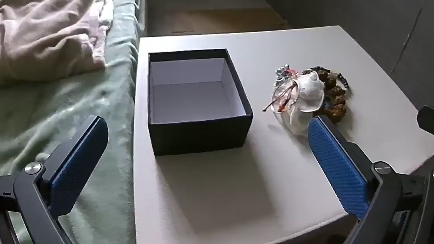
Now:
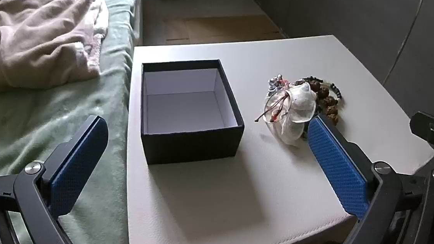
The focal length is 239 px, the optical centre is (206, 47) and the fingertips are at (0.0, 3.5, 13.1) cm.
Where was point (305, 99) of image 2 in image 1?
[313, 88]
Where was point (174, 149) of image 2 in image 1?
[182, 139]
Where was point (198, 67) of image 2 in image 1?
[205, 56]
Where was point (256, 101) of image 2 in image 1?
[264, 90]
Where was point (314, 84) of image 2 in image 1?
[322, 74]
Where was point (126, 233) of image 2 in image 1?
[133, 226]
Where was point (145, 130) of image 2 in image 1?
[153, 120]
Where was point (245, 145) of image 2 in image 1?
[253, 135]
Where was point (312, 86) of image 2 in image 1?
[320, 75]
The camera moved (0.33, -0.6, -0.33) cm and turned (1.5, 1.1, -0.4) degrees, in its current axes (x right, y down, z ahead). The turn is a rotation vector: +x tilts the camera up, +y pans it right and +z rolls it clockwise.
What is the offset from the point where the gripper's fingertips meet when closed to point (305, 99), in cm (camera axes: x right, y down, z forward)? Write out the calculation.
Match in image 1: (313, 88)
Lens distortion: too large to triangulate
Depth by eye ≈ 27.2 cm
Right of the camera ≈ 12.2 cm
Down from the camera ≈ 6.5 cm
From the fingertips = (right, down, depth) − fingertips = (12.2, 6.5, 27.2) − (0.0, 3.5, 13.1) = (12.2, 3.0, 14.1) cm
If I closed now, would that point be between the fingertips? no
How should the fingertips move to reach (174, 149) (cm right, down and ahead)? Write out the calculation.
Match in image 1: (182, 139)
Lens distortion: small
Corrected for the turn = (182, 139) rotated by (-1.5, -1.1, 0.4) degrees = (176, 146)
Parallax in y = 146 − 149 = -3 px, too small to triangulate
Depth by eye ≈ 22.3 cm
Right of the camera ≈ -3.2 cm
Down from the camera ≈ 10.3 cm
From the fingertips = (right, down, depth) − fingertips = (-3.2, 10.3, 22.3) − (0.0, 3.5, 13.1) = (-3.2, 6.8, 9.2) cm
If I closed now, would that point be between the fingertips? no
